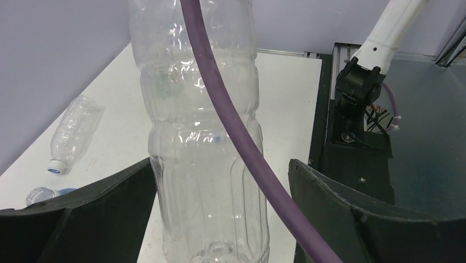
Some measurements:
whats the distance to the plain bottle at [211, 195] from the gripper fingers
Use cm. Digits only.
3.6
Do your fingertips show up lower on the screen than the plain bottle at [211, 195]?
no
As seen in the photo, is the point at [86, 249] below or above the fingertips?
below
